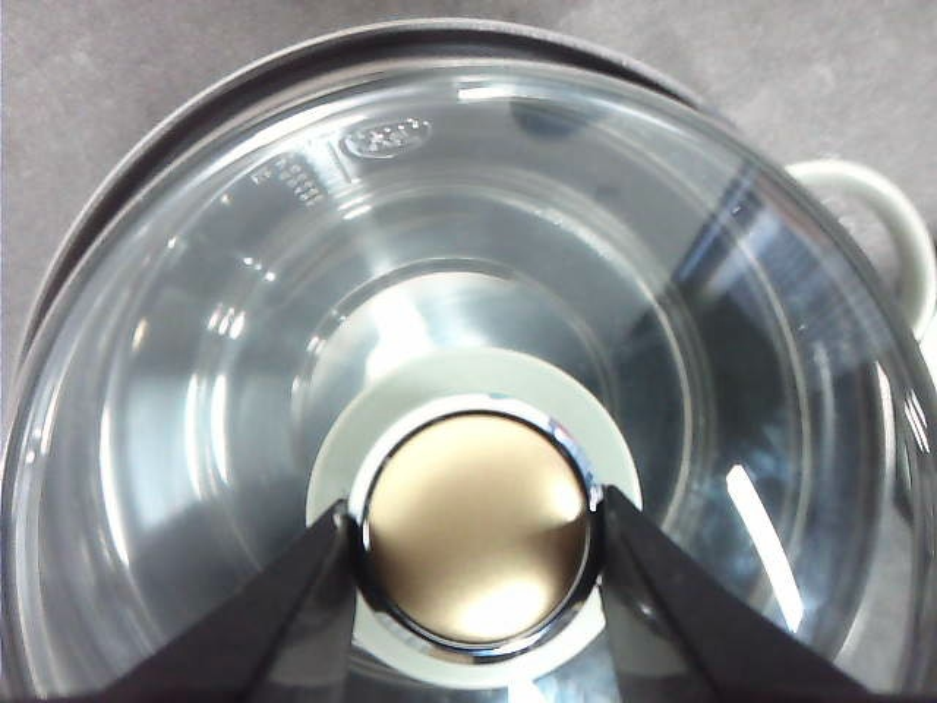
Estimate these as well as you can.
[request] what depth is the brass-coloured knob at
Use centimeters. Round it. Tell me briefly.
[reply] 12 centimetres.
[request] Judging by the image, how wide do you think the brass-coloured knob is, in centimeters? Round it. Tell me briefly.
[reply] 4 centimetres, roughly.
